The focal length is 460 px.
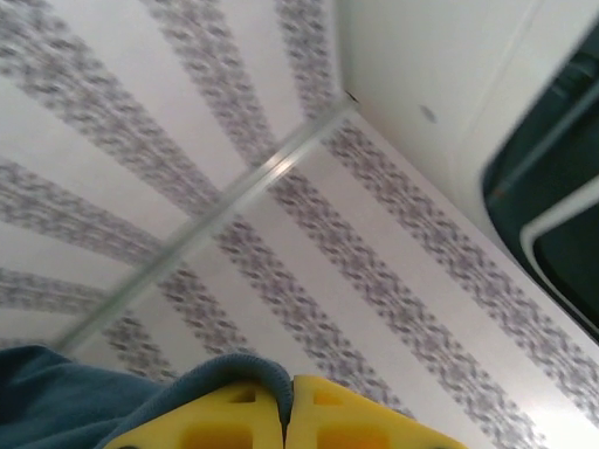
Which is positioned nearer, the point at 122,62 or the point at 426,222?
the point at 122,62

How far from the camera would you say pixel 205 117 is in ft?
2.05

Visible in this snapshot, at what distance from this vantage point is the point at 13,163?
1.486 feet

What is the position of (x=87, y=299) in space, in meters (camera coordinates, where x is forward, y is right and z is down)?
(0.789, -0.372, 0.132)

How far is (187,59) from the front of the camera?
516 millimetres

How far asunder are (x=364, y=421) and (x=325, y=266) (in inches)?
29.36

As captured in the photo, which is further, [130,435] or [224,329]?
[224,329]

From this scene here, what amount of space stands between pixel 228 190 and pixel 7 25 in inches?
20.09

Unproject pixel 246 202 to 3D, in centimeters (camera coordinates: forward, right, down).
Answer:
(85.9, -10.0, -4.0)

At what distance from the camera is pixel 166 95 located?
537 millimetres

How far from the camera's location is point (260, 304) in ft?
2.67

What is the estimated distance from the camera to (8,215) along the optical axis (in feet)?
1.65

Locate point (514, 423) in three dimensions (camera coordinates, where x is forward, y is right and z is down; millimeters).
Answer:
(718, 334, 310)

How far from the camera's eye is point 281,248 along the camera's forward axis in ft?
2.73

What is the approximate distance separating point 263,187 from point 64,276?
0.37 metres

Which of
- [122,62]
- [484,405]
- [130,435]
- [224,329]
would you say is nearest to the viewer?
[130,435]

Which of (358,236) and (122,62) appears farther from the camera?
(358,236)

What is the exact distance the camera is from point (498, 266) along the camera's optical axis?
0.78 metres

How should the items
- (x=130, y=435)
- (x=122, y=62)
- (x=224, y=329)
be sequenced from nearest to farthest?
(x=130, y=435) → (x=122, y=62) → (x=224, y=329)

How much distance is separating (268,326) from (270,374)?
0.74 m

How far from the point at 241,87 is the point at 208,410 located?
0.60 metres

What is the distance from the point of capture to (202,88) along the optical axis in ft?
1.89
